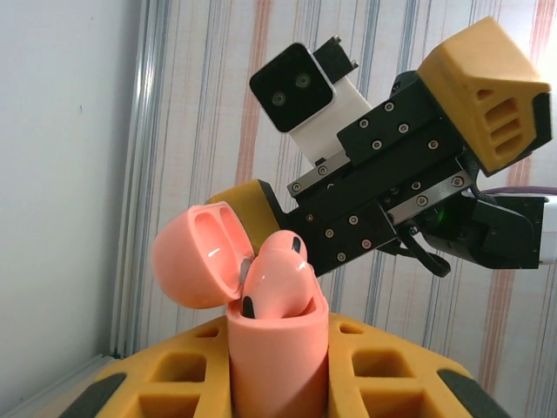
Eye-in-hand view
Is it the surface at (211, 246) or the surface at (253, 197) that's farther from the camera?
the surface at (253, 197)
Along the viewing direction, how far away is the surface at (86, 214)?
about 28.8 in
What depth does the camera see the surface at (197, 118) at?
about 29.8 in
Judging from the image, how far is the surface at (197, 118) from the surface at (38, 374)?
about 24.3 in
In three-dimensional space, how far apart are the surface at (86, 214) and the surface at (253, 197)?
about 26.6 in
